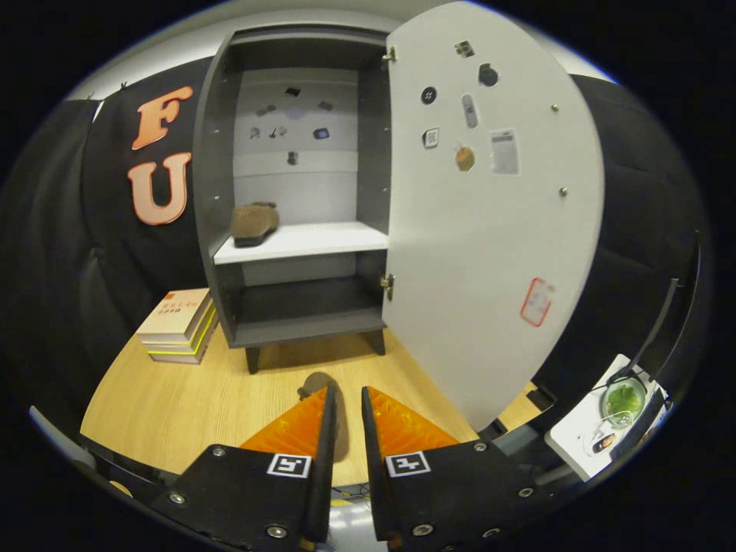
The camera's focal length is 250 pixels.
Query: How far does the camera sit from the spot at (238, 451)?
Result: About 5.7 centimetres.
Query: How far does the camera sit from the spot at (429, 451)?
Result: About 6.4 centimetres.
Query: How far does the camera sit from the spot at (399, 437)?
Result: About 8.4 centimetres.
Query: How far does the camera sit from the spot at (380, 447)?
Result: About 7.5 centimetres.
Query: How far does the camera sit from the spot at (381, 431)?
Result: About 9.0 centimetres.
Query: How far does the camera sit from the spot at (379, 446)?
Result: About 7.5 centimetres.
